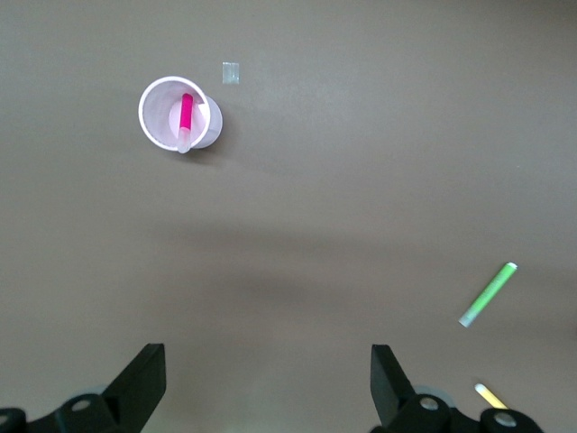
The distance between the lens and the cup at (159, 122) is 19.7in.
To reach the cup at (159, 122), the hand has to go left.
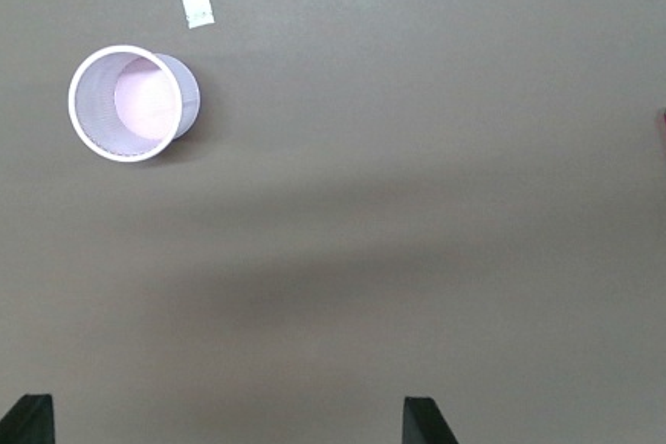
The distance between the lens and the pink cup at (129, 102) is 21.8in.
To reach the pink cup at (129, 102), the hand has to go left.
